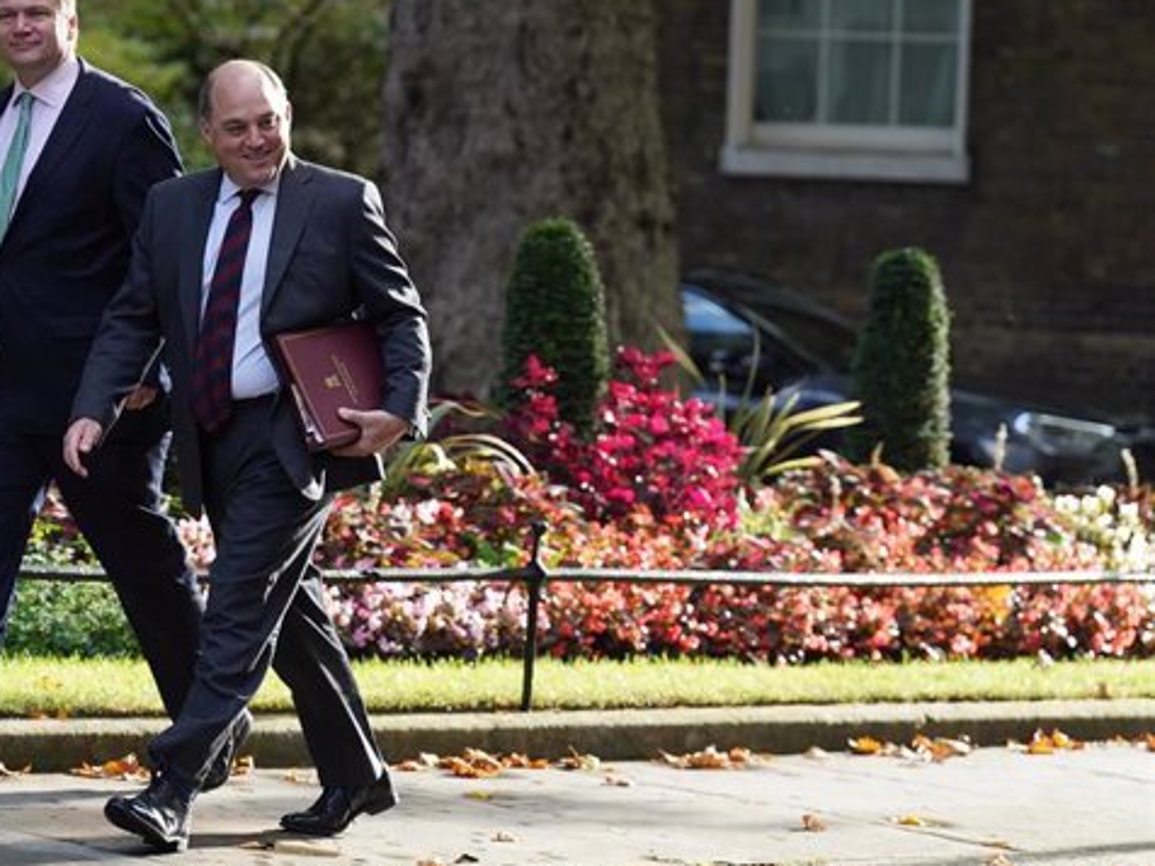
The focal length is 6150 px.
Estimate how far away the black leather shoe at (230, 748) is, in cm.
1559.3
